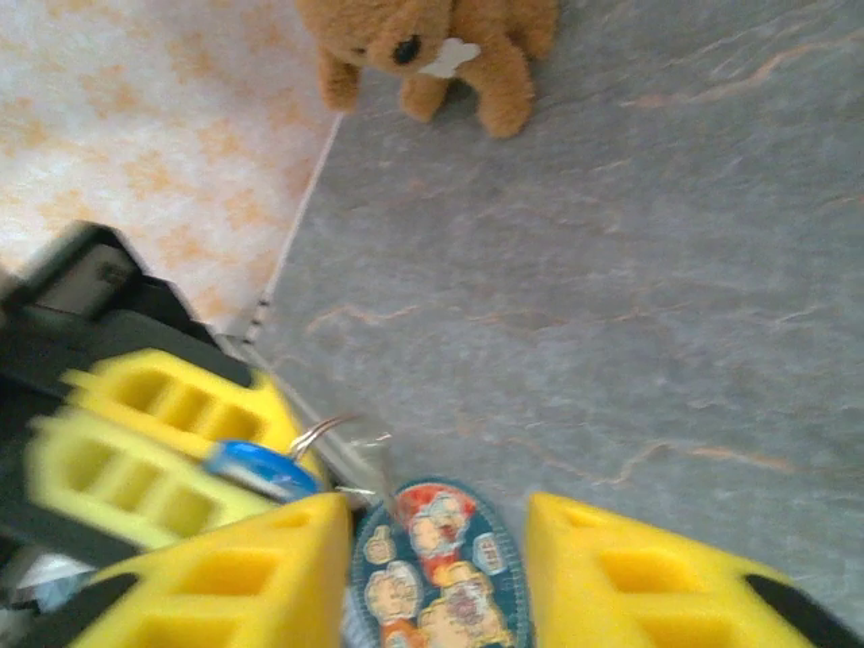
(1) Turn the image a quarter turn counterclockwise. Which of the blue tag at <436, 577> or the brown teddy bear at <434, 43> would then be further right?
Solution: the blue tag
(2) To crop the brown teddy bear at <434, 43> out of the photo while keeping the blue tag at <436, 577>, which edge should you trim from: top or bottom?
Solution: top
